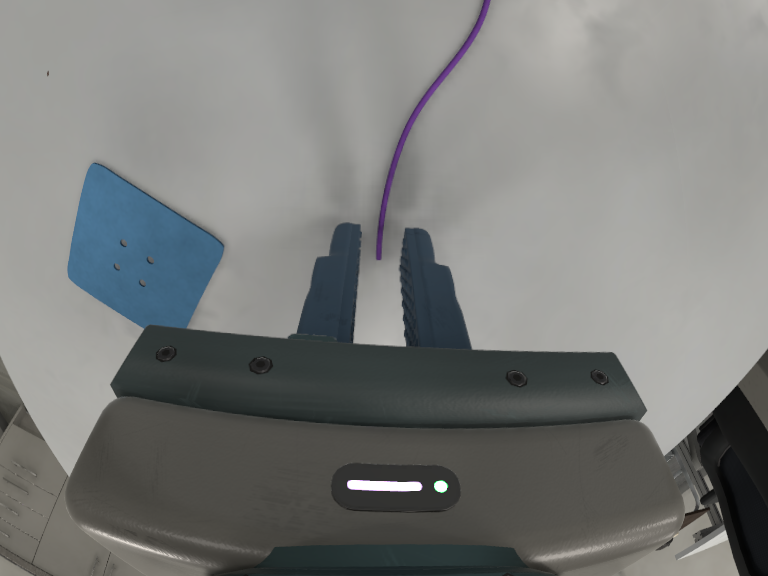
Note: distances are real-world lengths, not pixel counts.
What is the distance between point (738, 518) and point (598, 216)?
117.0 centimetres

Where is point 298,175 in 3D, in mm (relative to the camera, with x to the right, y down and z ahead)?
(-37, -49, 161)

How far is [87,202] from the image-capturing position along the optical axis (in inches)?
6.29

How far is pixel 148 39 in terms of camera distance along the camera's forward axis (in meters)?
0.120

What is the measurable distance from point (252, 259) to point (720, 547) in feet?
11.613

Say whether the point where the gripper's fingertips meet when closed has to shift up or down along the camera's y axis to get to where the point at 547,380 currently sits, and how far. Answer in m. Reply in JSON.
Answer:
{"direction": "down", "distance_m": 0.037}

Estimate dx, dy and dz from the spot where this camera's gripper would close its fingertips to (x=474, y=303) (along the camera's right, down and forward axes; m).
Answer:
(0.049, 0.026, 0.038)

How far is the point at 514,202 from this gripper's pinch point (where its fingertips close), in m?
0.065

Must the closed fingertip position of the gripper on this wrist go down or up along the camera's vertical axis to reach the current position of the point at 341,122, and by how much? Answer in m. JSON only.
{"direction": "up", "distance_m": 0.050}

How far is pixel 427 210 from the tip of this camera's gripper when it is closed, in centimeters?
2.8

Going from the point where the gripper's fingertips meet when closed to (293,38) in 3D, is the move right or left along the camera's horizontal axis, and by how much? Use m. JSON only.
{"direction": "left", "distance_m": 0.034}

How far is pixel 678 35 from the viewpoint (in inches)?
4.54

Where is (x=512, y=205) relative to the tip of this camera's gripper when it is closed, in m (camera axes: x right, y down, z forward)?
(0.061, -0.020, 0.006)

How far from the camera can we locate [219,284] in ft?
0.632

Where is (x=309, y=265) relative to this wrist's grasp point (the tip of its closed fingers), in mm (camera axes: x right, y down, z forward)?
(-35, 7, 24)

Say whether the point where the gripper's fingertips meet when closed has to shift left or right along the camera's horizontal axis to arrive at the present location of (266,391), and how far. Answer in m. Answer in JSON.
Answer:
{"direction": "left", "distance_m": 0.020}

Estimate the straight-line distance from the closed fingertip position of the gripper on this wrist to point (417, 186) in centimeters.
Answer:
3.1

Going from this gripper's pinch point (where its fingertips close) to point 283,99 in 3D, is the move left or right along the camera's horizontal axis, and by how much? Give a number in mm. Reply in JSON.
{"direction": "left", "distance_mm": 40}

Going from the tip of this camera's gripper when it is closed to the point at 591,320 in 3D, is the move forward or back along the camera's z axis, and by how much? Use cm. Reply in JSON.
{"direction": "forward", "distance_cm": 4.7}

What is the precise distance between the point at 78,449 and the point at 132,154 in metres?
0.377
